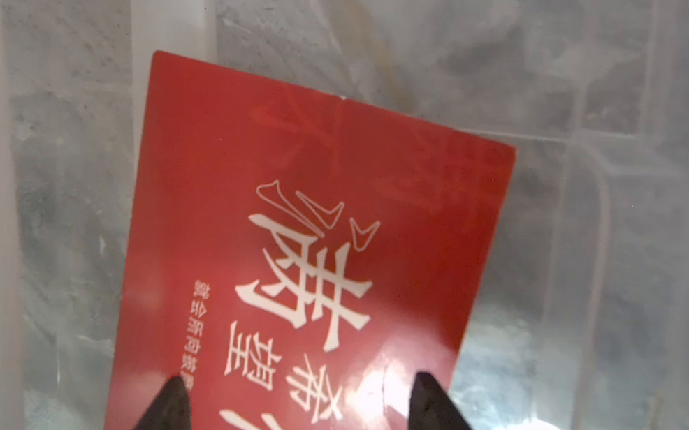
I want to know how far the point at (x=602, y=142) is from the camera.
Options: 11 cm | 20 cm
11 cm
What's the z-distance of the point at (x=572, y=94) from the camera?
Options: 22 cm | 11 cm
11 cm
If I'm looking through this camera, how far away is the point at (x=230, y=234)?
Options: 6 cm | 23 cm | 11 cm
11 cm
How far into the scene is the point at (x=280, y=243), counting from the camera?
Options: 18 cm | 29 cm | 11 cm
11 cm
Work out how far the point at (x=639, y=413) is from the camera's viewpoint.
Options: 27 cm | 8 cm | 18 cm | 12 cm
12 cm
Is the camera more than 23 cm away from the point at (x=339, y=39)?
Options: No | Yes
No
